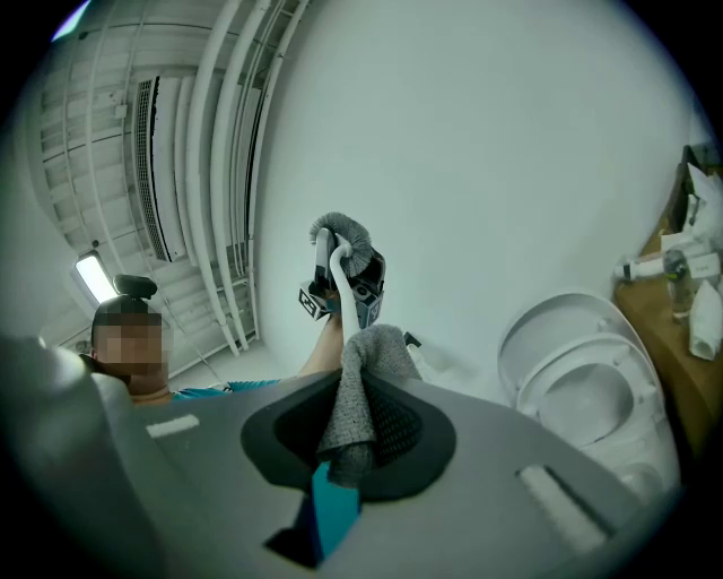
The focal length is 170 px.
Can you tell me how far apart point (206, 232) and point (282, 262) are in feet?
2.27

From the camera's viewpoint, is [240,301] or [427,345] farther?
[240,301]

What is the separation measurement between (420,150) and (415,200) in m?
0.18

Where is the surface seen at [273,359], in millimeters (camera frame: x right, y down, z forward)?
(-1388, 1196, 2467)

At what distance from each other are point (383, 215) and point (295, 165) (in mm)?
651

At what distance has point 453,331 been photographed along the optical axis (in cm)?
65.1

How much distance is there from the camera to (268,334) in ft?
7.07

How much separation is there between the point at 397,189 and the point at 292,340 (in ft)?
5.60

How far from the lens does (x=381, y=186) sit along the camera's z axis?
615 mm

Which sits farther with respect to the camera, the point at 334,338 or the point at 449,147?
the point at 449,147

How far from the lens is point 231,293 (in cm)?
151.8

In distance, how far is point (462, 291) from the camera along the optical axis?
1.890 feet

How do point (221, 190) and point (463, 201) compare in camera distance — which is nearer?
point (463, 201)

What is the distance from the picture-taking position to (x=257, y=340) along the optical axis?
2535 millimetres

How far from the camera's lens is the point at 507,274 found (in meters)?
0.46

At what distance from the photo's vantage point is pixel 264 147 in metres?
0.94

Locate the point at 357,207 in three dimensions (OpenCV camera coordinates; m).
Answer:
(-0.010, -0.343, 0.715)
